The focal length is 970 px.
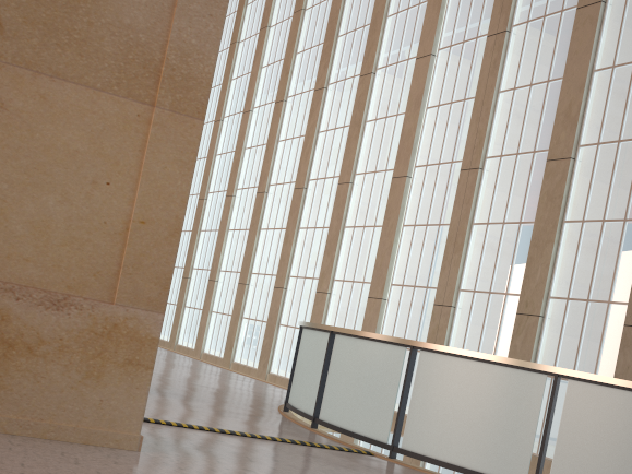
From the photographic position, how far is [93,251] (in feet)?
31.9

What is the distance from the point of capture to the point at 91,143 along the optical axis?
9.71 m

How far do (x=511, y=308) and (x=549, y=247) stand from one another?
5.80ft

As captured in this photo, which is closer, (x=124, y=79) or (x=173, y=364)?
(x=124, y=79)

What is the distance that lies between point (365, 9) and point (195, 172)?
14.5 metres

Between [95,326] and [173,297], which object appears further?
[173,297]

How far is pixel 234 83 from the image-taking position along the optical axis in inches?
1665

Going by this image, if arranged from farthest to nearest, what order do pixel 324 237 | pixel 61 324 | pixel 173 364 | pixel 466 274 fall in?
pixel 324 237 → pixel 173 364 → pixel 466 274 → pixel 61 324

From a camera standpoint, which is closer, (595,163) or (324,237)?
(595,163)

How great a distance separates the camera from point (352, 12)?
33.3 m

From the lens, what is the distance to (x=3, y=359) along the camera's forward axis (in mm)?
9284

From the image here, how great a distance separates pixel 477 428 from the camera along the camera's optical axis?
12857mm

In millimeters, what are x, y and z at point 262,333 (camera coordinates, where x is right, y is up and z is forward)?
(-1887, -3410, 33870)

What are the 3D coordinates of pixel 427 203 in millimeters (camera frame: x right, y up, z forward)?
(2997, 881, 26299)

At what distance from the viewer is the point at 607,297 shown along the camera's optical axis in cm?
1954

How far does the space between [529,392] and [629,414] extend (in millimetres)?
1280

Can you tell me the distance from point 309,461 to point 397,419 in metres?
2.40

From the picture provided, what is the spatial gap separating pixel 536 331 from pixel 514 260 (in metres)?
2.12

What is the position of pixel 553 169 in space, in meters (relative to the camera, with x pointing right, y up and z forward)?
(5.27, 1.47, 21.75)

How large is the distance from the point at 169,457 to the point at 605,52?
599 inches

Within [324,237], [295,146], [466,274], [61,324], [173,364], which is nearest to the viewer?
[61,324]

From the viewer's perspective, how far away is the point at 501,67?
24581 mm

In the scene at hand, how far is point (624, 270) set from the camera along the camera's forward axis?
63.4 ft
